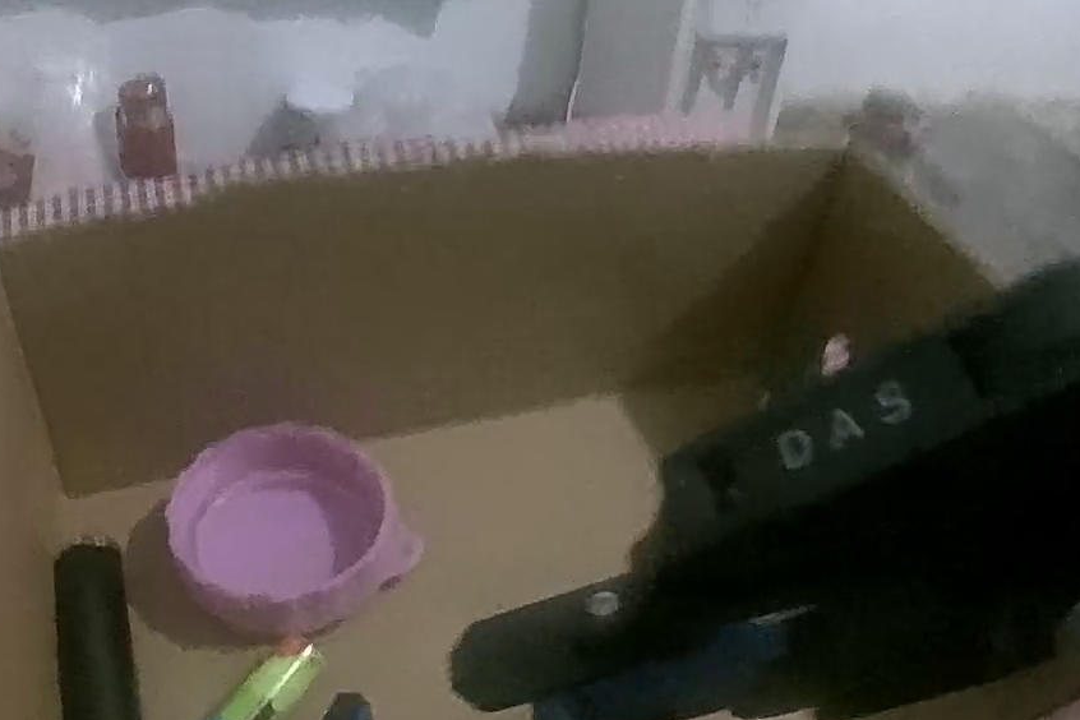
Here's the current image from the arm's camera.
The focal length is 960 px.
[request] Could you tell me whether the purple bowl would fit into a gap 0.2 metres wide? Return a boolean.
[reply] True
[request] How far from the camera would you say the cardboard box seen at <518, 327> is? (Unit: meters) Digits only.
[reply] 0.351
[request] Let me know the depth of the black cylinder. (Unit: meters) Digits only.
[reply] 0.279
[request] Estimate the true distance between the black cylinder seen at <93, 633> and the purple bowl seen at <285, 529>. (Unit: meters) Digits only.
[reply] 0.074
